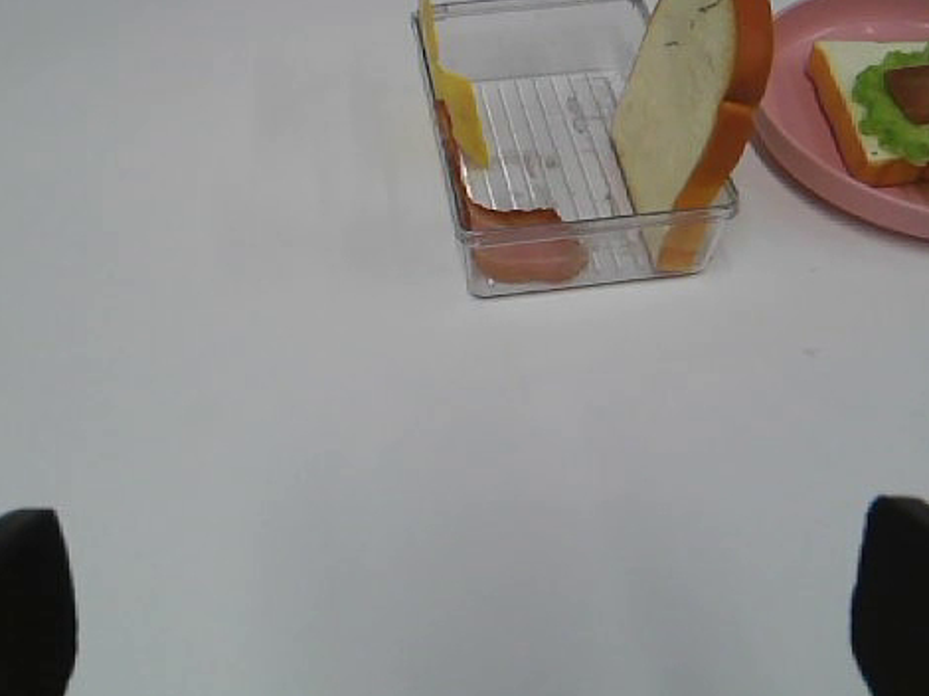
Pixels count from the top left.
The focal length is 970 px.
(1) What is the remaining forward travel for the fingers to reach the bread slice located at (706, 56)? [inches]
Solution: 13.5 in
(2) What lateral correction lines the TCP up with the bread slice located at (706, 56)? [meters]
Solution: right: 0.113 m
